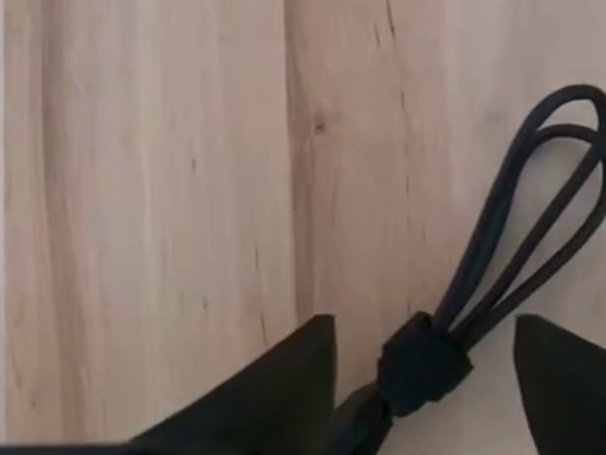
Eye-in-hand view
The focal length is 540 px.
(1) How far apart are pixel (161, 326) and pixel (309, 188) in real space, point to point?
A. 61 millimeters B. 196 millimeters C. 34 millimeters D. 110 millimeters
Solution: A. 61 millimeters
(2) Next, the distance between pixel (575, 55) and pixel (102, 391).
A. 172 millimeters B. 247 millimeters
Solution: A. 172 millimeters
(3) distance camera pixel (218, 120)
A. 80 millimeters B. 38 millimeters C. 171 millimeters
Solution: C. 171 millimeters
